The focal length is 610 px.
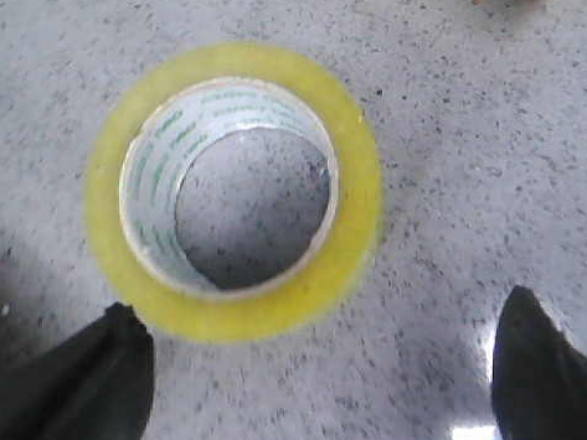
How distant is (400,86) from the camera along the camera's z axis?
0.268m

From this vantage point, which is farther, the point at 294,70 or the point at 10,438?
the point at 294,70

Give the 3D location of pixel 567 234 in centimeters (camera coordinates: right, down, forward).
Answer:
(11.2, 0.6, 24.3)

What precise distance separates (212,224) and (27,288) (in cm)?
8.8

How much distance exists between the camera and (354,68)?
0.897ft

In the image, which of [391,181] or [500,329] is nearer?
[500,329]

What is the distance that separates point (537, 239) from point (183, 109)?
15.2cm

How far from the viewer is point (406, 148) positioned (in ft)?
0.860

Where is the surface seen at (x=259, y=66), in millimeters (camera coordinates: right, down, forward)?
(-12, -58, 230)

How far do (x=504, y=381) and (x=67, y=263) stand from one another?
0.224m

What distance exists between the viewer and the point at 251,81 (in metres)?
0.230

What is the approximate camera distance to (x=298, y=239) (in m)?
0.264

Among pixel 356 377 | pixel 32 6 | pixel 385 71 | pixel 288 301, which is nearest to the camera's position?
pixel 288 301

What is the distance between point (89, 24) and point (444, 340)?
0.728 ft

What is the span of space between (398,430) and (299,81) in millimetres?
143

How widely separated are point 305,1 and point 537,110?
116 millimetres

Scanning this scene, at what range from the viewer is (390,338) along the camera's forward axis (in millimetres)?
249

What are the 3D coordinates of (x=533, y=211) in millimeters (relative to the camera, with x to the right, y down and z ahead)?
(99, -4, 247)

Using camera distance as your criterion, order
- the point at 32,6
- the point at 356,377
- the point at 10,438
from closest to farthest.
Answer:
1. the point at 10,438
2. the point at 356,377
3. the point at 32,6

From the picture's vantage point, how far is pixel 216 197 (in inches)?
10.83

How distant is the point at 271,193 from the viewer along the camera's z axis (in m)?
0.271

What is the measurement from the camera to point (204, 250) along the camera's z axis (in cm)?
27.2

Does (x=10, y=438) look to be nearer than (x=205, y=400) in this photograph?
Yes
